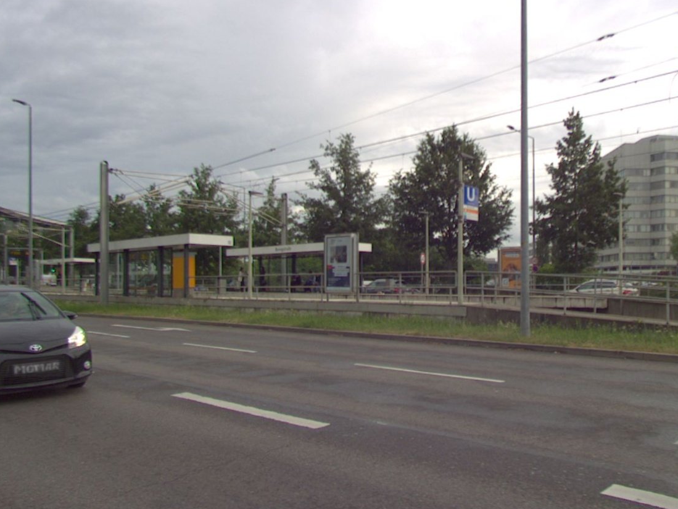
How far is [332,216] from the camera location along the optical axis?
175 feet

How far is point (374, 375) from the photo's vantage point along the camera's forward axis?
9684 mm

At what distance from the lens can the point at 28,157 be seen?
3728 centimetres

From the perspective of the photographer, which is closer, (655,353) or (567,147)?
(655,353)

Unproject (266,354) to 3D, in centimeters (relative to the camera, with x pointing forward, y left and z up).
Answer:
(1276, 145, -199)

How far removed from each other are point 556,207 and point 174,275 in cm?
2378

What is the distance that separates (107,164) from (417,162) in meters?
23.8

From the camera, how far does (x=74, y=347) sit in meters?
8.79

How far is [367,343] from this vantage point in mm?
14408

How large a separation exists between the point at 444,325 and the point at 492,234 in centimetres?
3001

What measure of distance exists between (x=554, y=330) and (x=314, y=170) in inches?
1718

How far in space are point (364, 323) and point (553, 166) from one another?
27763 millimetres

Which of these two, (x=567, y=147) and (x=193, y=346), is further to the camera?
(x=567, y=147)

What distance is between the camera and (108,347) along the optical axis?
15457 mm

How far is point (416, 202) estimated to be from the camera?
145 ft

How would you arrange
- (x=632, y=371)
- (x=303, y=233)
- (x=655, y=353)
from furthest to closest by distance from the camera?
(x=303, y=233) > (x=655, y=353) > (x=632, y=371)

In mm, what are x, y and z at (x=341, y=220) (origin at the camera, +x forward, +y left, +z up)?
(54669, -314, 2884)

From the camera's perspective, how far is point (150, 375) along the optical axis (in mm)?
10522

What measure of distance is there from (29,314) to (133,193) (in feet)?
82.5

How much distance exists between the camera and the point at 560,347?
11.4 metres

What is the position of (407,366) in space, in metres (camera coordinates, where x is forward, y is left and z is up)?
(10.37, -1.18, -1.85)

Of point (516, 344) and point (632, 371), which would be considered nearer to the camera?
point (632, 371)

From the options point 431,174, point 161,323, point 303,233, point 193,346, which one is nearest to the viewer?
point 193,346
